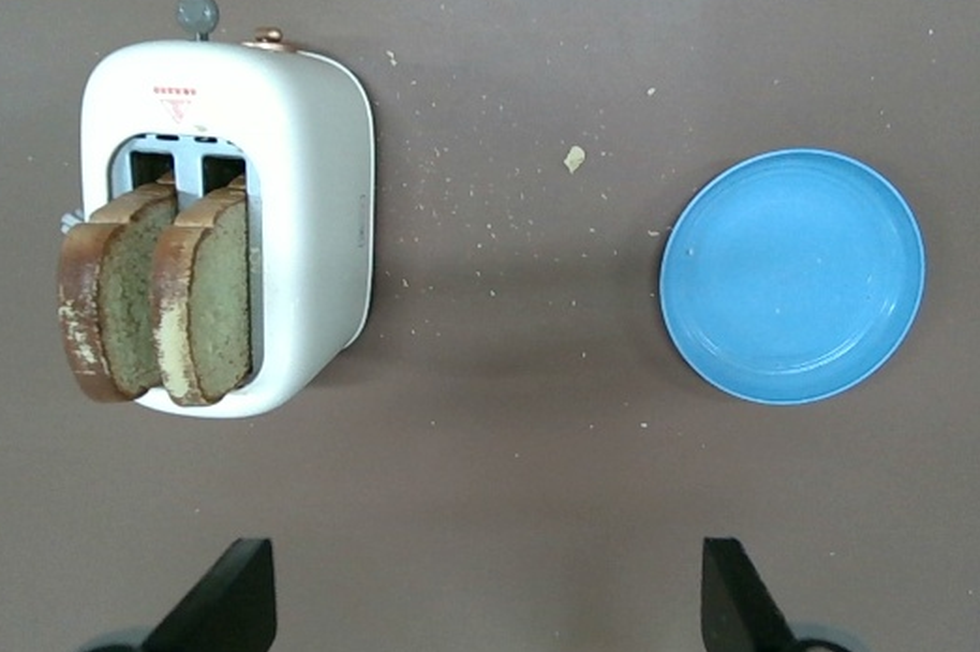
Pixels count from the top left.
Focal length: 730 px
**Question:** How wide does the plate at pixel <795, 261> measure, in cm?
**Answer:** 19.9 cm

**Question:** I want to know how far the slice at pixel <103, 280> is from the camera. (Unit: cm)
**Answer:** 34.9 cm

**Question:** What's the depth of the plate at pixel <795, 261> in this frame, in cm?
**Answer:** 56.2 cm

